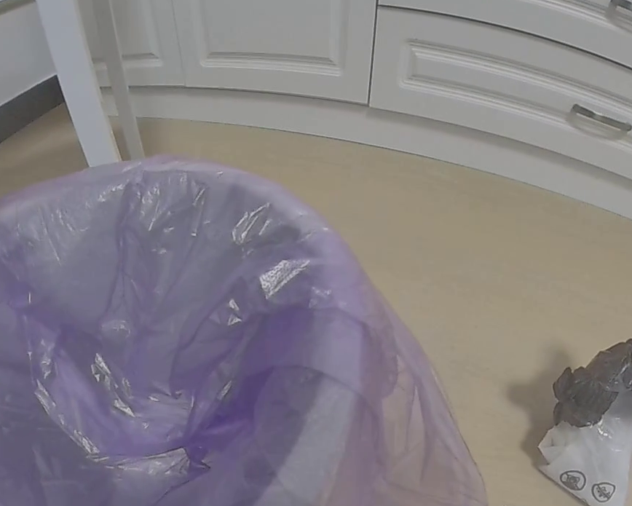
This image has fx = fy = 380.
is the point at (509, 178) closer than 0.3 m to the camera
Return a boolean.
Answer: false
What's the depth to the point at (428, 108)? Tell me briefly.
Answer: About 0.660 m.
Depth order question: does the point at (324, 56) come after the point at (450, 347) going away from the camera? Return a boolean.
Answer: true
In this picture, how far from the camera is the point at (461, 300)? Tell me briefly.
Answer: 0.455 m.
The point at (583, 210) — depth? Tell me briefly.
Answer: 0.632 m from the camera.
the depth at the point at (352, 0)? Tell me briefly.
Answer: Looks like 0.585 m.
